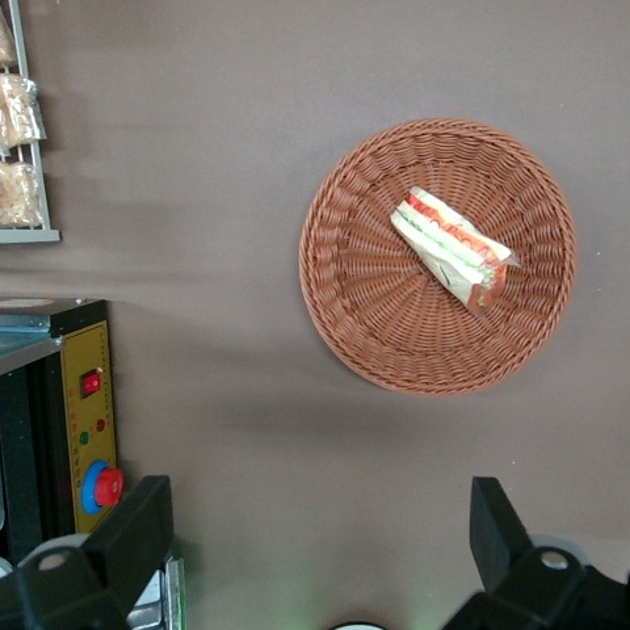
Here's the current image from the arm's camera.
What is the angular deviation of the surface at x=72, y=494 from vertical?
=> 9 degrees.
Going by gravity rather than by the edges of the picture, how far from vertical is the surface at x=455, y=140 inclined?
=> 44 degrees.
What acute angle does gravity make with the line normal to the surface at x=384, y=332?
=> 9 degrees.
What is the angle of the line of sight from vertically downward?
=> 10 degrees.
